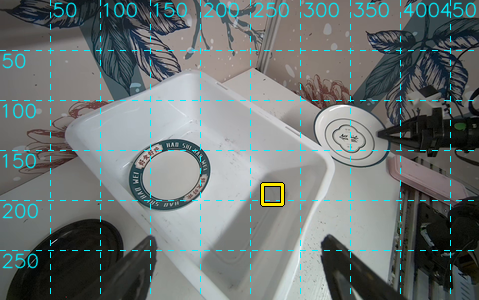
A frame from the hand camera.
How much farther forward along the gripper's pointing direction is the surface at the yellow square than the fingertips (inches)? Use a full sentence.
Measured along the approach axis, the fingertips are short of the surface at the yellow square by 10.9 in.

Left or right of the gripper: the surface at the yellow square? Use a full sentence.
Compared with the jaws, the surface at the yellow square is off to the right.

